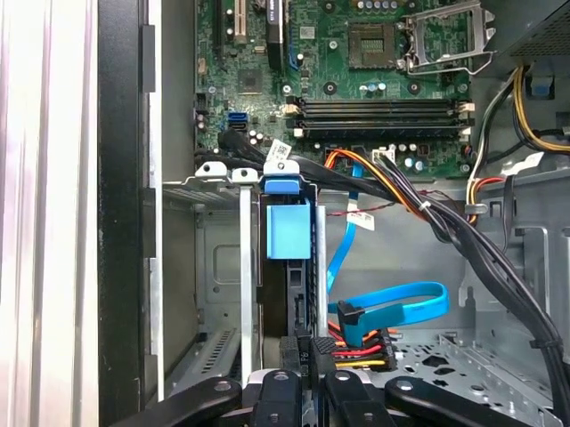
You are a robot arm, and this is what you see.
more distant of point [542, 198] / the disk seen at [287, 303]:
point [542, 198]
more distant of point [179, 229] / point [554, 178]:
point [179, 229]
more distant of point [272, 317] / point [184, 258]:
point [184, 258]
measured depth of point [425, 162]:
12.3 in
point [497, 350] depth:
11.1 in
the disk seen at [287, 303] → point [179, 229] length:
5.4 in
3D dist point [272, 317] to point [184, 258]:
5.4 in
